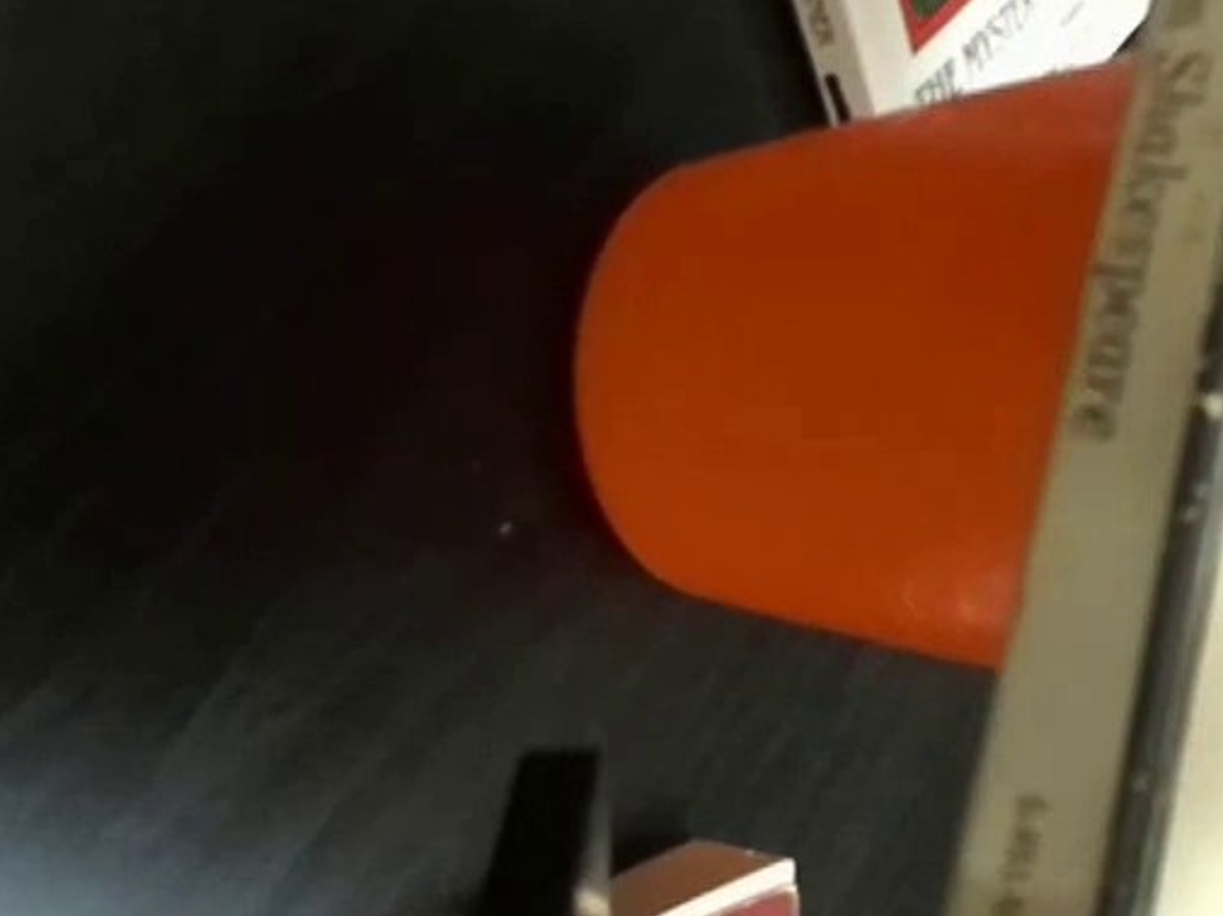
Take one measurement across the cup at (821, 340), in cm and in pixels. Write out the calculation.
True size ≈ 6.0 cm
Endpoints: (762, 613), (869, 123)
Apparent size = sqrt((869 - 762)^2 + (613 - 123)^2) = 502 px
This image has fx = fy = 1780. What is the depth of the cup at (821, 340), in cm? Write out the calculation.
Distance = focal length * true size / apparent size = 1780 * 6.0 / 502 = 21.3 cm
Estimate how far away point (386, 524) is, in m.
0.196
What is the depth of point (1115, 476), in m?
0.133
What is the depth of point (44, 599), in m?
0.162
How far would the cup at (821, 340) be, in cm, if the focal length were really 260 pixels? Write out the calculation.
Distance = focal length * true size / apparent size = 260 * 6.0 / 502 = 3.1 cm
